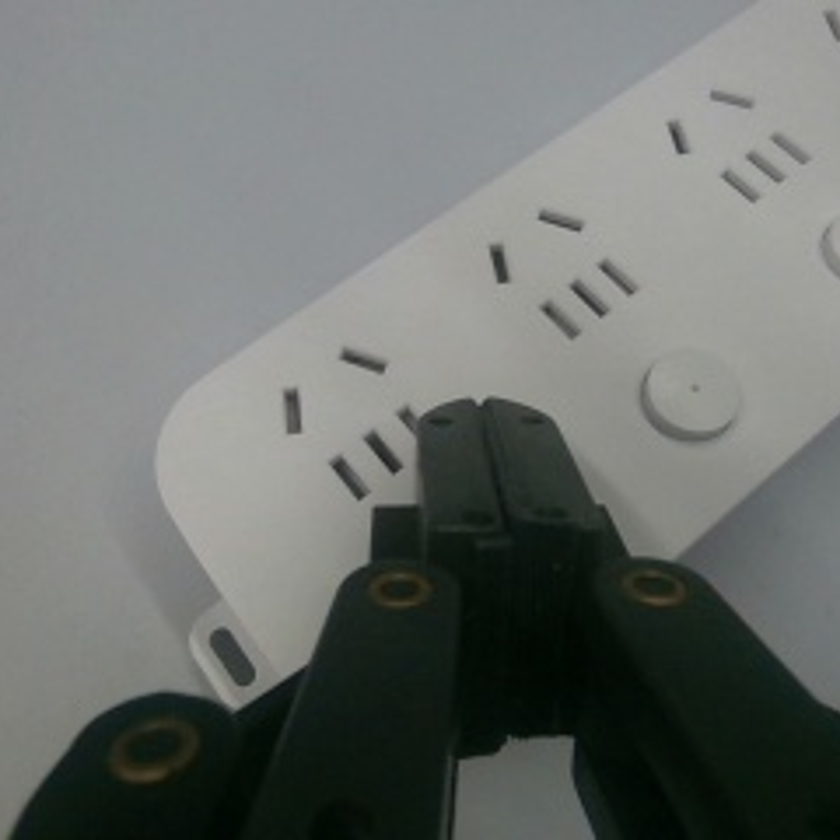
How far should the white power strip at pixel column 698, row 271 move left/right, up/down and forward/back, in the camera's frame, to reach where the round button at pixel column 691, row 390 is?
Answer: Left: 0.5 cm, then down: 2.0 cm, then back: 0.9 cm
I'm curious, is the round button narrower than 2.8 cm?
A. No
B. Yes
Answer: B. Yes
